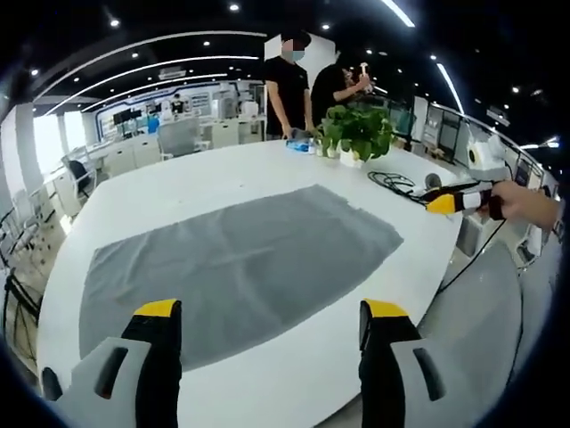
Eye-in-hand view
50 centimeters: is the spot at (297, 129) farther than that from the camera? Return a boolean. -> True
Tell me: the spot at (182, 73) or the spot at (330, 195), which is nearer the camera? -> The spot at (330, 195).
How far is the spot at (134, 283) from me, looking through this camera? (in cm) -> 25.9 centimeters.
I'm checking: the spot at (207, 233) further than 16 centimeters from the camera? Return a boolean. -> True
Depth ordering question: the spot at (232, 368) in front of the spot at (434, 216) relative to the camera? Return a boolean. -> True
In three-dimensional space, how far apart are the spot at (330, 195) and the spot at (207, 233)? (in cm) -> 36.9 centimeters.
